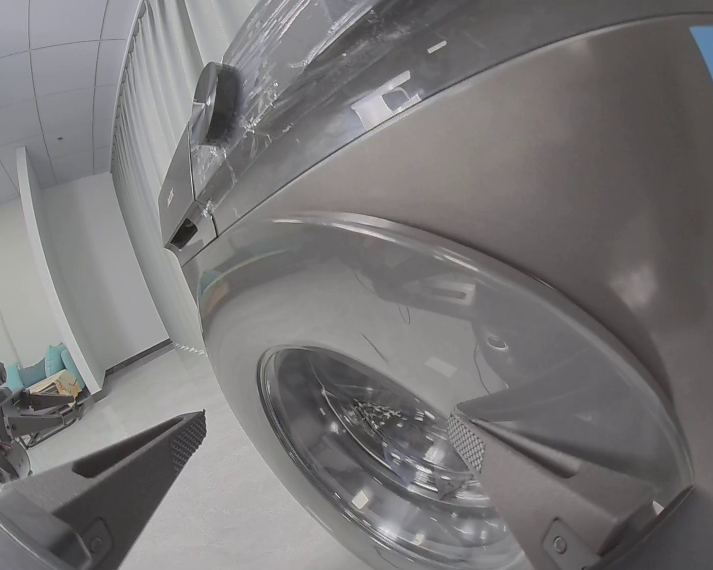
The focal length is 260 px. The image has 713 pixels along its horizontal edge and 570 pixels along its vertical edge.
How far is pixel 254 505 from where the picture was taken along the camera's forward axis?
0.64 metres

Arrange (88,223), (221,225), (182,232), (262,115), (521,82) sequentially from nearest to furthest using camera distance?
(521,82) < (262,115) < (221,225) < (182,232) < (88,223)

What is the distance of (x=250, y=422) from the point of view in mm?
338

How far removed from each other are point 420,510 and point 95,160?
4.21 metres

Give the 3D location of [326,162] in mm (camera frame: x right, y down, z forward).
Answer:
(-14, -61, 122)

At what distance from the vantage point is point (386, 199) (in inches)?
4.50

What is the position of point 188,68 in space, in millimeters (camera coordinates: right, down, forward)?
(-776, -1061, 875)

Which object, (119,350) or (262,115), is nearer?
(262,115)

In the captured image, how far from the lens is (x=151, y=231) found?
2017mm

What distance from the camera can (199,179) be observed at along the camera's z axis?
0.648 feet

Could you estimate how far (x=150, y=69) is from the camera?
1.08m

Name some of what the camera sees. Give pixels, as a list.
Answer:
- door (402, 462)

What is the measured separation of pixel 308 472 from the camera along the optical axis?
0.34 meters

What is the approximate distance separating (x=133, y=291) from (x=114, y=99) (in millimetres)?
2394

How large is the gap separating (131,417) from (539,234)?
2283 millimetres

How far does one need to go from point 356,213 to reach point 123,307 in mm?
3981

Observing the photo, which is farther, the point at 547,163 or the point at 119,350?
the point at 119,350

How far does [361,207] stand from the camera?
0.12m
